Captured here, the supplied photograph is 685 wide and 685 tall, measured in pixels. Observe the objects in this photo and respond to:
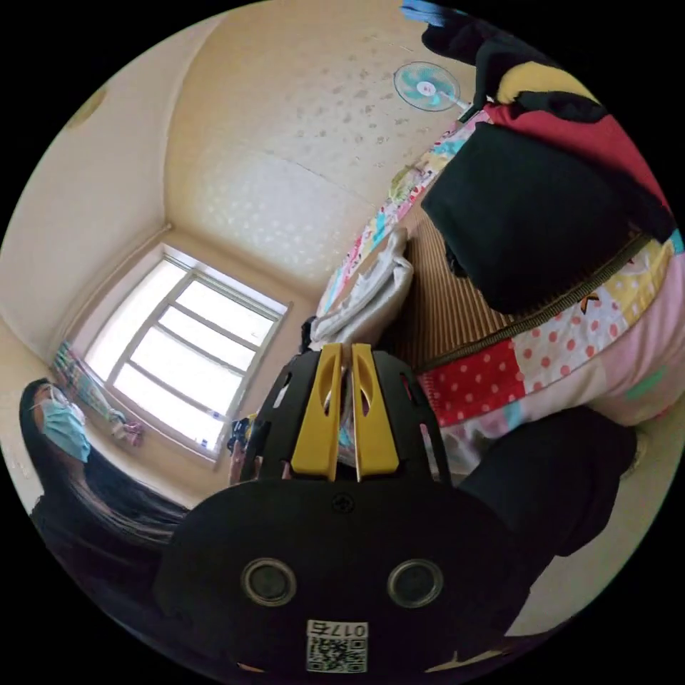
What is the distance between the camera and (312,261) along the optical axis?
6.342ft

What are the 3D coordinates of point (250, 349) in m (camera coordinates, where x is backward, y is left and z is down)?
(-1.950, 0.942, 0.012)

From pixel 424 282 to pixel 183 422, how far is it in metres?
2.118

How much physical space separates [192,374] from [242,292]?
1.056m

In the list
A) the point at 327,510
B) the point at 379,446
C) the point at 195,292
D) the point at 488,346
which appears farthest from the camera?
the point at 195,292

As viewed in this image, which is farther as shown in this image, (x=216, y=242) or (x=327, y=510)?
(x=216, y=242)

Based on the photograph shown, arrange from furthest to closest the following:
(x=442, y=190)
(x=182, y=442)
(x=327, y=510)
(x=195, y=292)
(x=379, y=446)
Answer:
(x=195, y=292)
(x=182, y=442)
(x=442, y=190)
(x=379, y=446)
(x=327, y=510)

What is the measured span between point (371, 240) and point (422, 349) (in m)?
1.077

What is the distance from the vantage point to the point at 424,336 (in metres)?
0.293

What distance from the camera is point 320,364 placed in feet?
0.326

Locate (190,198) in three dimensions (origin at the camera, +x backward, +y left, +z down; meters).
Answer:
(-1.441, 1.668, -1.663)

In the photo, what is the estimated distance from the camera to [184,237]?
1.812m

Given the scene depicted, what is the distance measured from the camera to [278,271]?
6.964ft

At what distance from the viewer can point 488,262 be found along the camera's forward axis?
0.506 ft

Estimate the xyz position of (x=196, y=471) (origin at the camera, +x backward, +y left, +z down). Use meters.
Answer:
(-1.318, 1.310, 1.102)

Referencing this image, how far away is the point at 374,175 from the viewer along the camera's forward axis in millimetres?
1144

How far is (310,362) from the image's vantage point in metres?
0.099

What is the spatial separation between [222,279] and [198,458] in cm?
188.6

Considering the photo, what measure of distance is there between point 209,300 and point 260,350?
880 millimetres

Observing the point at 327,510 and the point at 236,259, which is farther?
the point at 236,259

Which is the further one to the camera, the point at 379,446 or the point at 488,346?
the point at 488,346

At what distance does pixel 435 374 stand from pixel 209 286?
253.4 centimetres

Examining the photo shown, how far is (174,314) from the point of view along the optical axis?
1.689 meters
